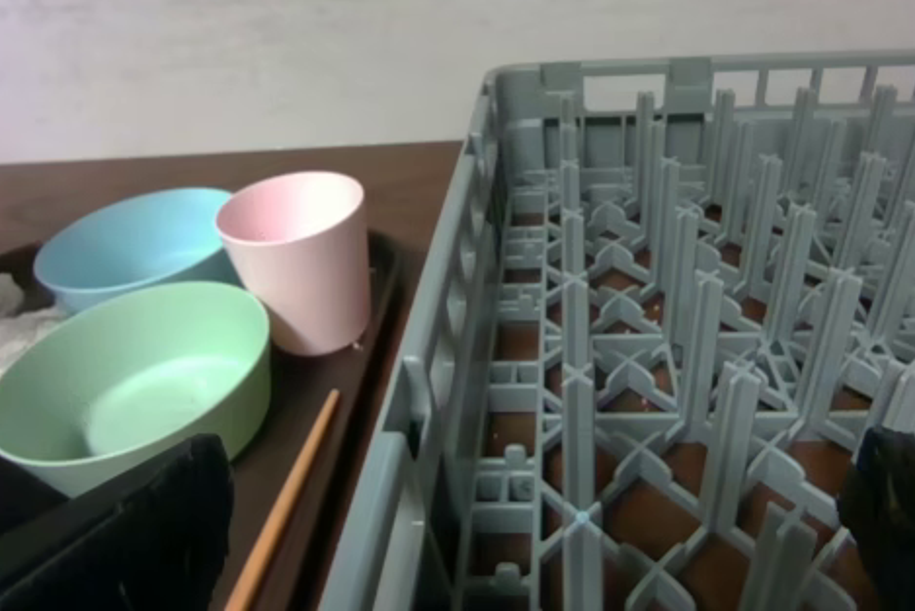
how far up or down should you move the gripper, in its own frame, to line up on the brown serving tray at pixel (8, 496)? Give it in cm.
14.7cm down
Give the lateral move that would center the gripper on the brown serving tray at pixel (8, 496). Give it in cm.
23.8cm to the left
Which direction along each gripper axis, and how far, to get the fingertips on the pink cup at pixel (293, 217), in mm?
136mm to the left, 58mm down, 264mm forward
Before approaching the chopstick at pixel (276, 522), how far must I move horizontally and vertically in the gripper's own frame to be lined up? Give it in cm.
10.5cm to the left, 13.7cm down
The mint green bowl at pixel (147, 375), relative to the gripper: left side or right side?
left
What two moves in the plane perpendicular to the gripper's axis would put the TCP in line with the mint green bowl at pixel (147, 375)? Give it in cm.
20.5cm to the left, 12.6cm down
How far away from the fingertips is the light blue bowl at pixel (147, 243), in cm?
42.3cm
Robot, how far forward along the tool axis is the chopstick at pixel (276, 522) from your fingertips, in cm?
11.9cm
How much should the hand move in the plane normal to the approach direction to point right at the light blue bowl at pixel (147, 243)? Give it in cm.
26.1cm to the left, 9.7cm down
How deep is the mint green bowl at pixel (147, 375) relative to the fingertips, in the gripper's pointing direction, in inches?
8.1in
